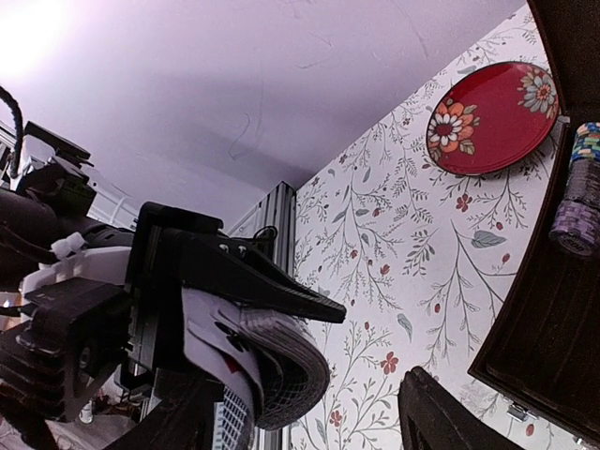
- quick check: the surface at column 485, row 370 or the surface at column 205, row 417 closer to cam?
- Closer: the surface at column 205, row 417
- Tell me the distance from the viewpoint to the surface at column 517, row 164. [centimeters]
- Estimated at 24.3 cm.
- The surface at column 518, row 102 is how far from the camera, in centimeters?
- 25.7 cm.
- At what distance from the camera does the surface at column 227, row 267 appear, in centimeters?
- Looks like 13.0 cm.
